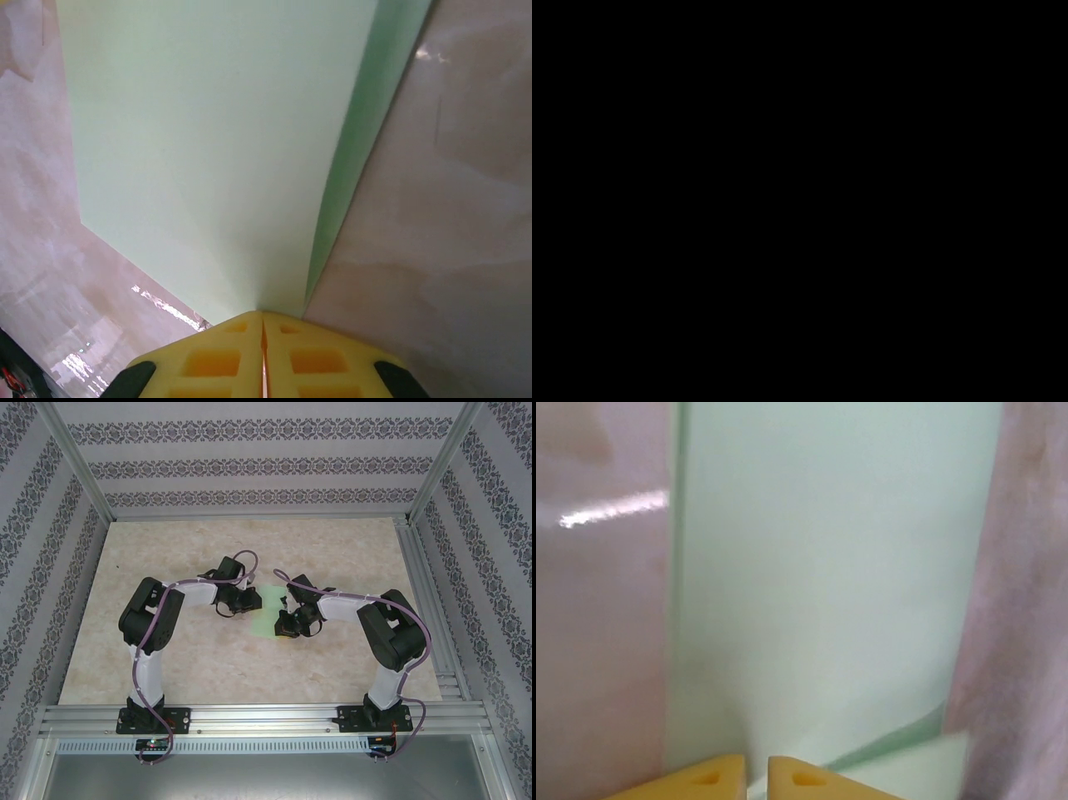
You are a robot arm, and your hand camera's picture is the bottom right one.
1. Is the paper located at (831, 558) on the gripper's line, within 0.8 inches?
No.
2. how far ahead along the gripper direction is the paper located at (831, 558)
24 millimeters.
